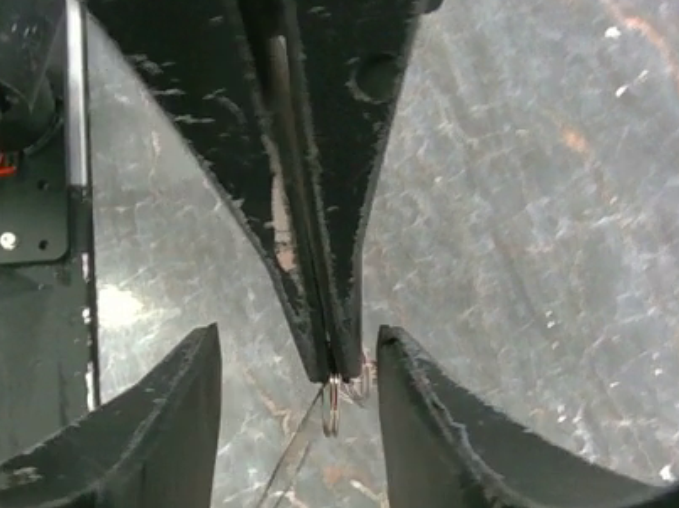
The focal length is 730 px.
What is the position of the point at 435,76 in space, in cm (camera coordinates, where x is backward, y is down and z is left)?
(-51.9, -12.5, -6.7)

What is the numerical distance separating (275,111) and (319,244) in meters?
0.030

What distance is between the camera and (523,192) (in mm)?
505

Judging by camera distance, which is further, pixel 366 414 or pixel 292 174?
pixel 366 414

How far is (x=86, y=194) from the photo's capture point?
46.3cm

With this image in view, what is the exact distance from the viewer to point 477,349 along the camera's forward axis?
0.473m

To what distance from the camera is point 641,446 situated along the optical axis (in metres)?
0.472

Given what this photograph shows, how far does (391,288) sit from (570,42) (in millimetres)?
232

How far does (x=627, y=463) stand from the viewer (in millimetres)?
468

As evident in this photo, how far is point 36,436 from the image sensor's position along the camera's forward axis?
42.0cm

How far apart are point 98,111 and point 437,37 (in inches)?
9.56

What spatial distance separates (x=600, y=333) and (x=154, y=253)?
0.972 feet

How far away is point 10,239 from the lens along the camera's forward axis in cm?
43.6

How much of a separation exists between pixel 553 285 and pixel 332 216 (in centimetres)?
38.9

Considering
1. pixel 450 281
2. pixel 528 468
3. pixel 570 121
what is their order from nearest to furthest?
1. pixel 528 468
2. pixel 450 281
3. pixel 570 121

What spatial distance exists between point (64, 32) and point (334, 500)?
0.353 meters

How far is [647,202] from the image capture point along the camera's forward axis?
51.6cm

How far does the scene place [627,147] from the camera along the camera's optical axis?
1.721 feet

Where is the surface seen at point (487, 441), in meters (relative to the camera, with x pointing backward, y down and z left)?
(-0.090, 0.023, -0.018)

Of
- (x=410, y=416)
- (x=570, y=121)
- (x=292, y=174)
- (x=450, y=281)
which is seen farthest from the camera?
(x=570, y=121)

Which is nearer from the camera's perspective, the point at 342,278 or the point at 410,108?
the point at 342,278

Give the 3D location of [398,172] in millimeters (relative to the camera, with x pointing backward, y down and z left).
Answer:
(-496, -55, -39)

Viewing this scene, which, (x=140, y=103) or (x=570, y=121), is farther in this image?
(x=570, y=121)
